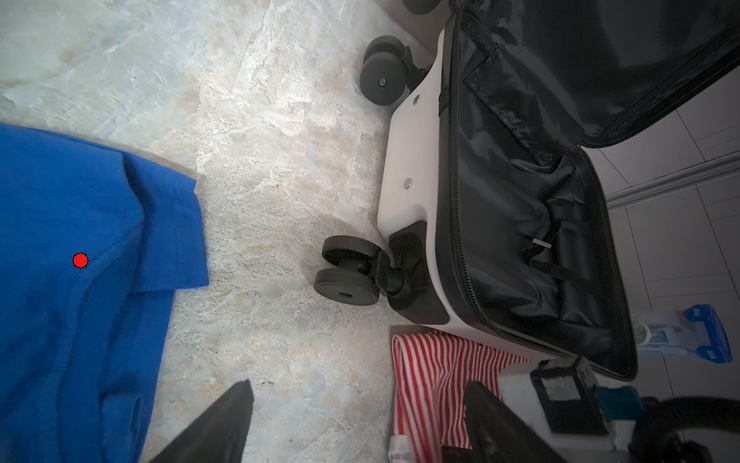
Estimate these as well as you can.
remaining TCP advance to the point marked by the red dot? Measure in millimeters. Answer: 73
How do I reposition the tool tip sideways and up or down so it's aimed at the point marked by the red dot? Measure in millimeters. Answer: left: 162; up: 13
